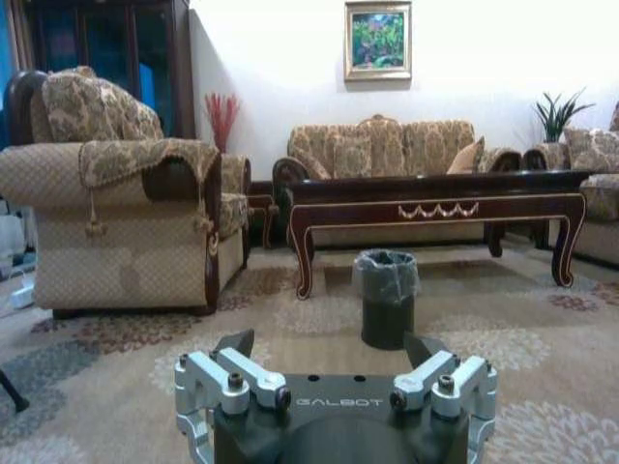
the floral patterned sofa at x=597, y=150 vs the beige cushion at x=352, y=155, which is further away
The beige cushion
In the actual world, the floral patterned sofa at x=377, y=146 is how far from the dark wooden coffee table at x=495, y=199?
182.9 centimetres
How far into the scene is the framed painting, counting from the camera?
357.1 centimetres
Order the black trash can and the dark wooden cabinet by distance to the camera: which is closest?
The black trash can
